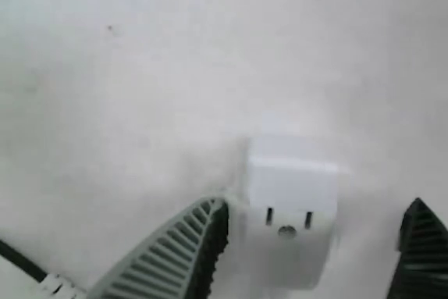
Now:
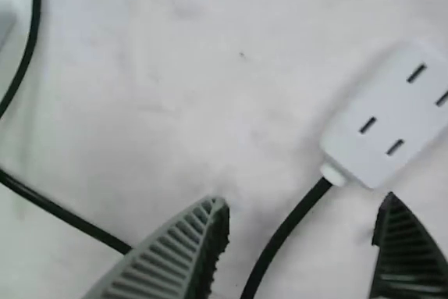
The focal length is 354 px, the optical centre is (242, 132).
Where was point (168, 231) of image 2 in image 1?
on the gripper
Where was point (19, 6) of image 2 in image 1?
out of view
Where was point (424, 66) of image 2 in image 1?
moved
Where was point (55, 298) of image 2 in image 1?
out of view
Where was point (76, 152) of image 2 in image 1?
out of view
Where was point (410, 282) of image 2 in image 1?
on the gripper
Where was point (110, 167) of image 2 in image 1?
out of view
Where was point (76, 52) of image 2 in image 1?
out of view
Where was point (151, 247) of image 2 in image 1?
on the gripper
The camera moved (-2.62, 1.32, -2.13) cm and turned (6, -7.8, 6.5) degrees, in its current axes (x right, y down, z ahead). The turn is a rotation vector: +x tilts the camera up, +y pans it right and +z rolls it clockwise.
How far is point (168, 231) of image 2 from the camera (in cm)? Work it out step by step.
Match in image 1: it moves with the camera, so can't triangulate
Depth ~ 10.6 cm
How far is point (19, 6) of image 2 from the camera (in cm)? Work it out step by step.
Match in image 1: out of view, so can't triangulate
Depth ~ 14.4 cm
